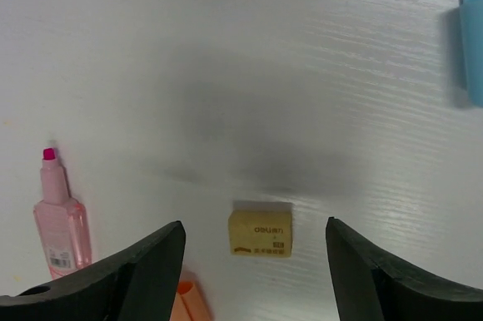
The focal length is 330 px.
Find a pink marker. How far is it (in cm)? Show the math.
Pixel: (60, 215)
Edges: (35, 218), (81, 205)
Size in pixels = sqrt((81 - 35)**2 + (218 - 205)**2) = 48 px
True size ~ 2.8 cm
Depth = focal length * true size / size in pixels = 330 * 2.8 / 48 = 19.2 cm
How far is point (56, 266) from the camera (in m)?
0.199
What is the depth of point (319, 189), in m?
0.168
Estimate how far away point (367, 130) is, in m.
0.153
